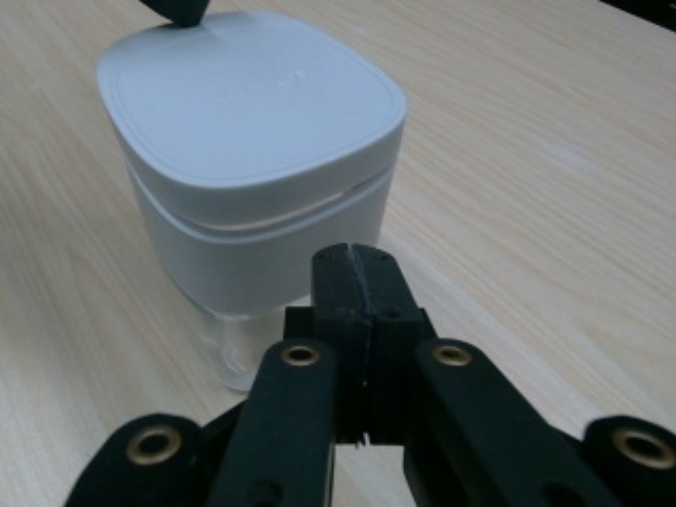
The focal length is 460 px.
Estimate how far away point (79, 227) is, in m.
0.241
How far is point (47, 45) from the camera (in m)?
0.346
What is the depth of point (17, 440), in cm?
17.7
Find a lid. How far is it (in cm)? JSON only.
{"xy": [256, 113], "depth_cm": 12.1}
